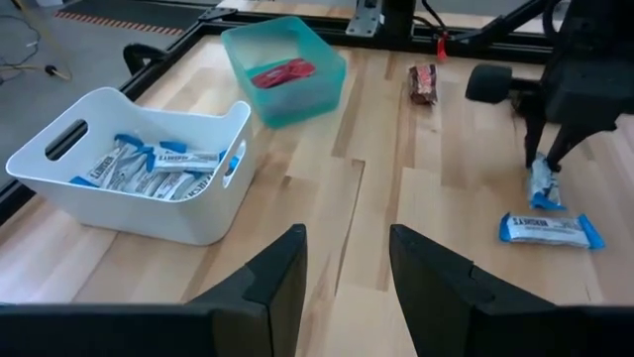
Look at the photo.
How wide is the dark brown-red candy bar, for grasping purposes? (in metres) No need to be exact. Leave out the unit.

0.04

